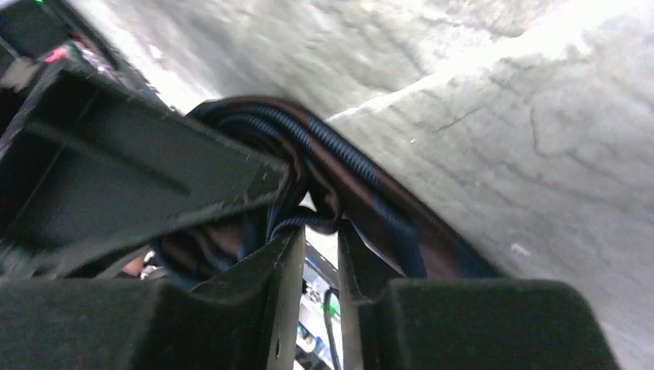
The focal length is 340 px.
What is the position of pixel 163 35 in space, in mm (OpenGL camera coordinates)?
(-93, 81, -181)

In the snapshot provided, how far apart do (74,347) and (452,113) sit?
0.217 ft

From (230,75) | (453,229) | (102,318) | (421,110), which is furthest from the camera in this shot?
(230,75)

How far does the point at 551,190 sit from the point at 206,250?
0.117m

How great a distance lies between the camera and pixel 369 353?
57 millimetres

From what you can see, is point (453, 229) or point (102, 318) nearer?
point (102, 318)

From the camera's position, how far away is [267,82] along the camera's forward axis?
12.3 centimetres

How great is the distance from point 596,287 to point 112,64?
516 mm

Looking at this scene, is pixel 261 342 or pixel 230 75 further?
pixel 230 75

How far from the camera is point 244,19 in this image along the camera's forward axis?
101mm

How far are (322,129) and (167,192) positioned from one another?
5.8 cm

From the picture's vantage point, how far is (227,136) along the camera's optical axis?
133mm

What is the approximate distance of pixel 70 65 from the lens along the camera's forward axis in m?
0.102

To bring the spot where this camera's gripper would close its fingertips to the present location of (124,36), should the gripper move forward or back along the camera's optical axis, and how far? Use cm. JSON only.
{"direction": "forward", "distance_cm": 12.3}

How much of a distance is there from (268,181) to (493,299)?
0.099 m

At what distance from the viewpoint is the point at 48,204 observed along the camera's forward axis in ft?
0.359

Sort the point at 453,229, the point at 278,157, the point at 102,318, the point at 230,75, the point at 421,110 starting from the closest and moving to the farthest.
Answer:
1. the point at 102,318
2. the point at 421,110
3. the point at 453,229
4. the point at 278,157
5. the point at 230,75

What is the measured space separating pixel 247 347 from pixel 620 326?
0.083 m

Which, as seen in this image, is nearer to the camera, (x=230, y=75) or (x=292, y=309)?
(x=292, y=309)

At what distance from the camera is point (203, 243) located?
13.1 cm

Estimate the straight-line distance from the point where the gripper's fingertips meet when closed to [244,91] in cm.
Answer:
6.9

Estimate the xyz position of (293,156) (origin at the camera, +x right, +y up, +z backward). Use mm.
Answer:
(-15, 10, -126)

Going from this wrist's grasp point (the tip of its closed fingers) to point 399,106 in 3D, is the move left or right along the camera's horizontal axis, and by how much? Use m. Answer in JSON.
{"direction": "right", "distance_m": 0.021}

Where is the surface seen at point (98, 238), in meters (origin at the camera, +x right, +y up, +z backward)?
(-0.076, -0.018, -0.107)

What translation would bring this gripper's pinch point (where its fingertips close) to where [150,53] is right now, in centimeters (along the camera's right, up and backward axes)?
(-12.8, 11.3, -9.3)

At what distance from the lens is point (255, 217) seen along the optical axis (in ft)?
0.434

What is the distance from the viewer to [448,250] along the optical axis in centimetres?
10.3
